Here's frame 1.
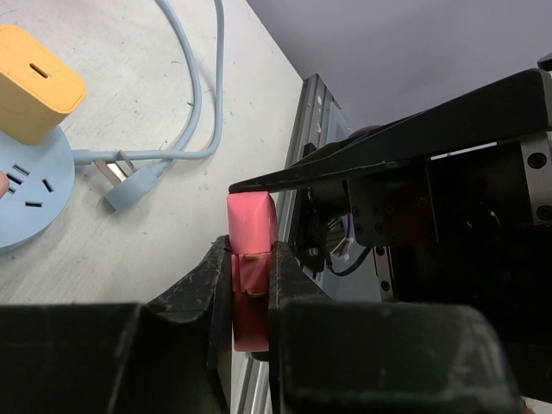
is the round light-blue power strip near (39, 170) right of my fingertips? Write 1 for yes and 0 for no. 0
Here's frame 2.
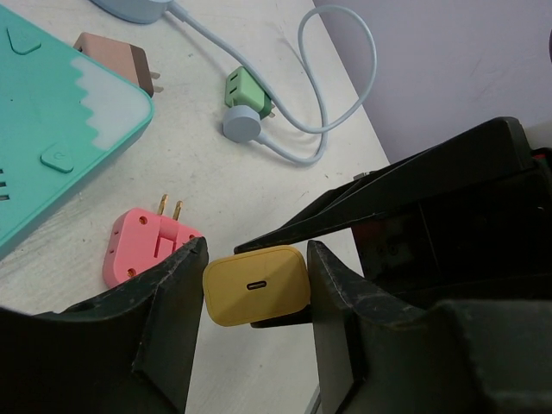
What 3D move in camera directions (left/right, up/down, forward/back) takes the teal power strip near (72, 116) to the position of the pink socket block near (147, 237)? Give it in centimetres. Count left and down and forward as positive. -2.5, 6.8, 4.2
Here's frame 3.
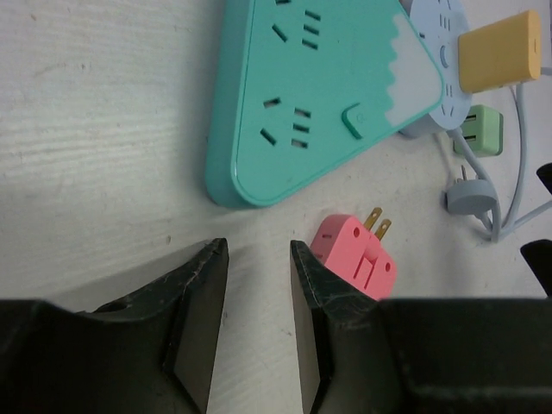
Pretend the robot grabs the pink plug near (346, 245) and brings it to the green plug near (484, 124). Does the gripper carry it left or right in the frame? right
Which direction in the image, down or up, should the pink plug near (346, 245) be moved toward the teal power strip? up
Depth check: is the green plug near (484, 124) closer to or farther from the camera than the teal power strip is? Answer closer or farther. farther
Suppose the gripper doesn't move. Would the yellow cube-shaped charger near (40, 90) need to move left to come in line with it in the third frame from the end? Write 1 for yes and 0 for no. 0
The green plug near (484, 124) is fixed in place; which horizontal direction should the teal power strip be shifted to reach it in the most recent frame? right
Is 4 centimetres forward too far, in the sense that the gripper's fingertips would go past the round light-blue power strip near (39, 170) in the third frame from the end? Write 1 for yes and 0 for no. 0
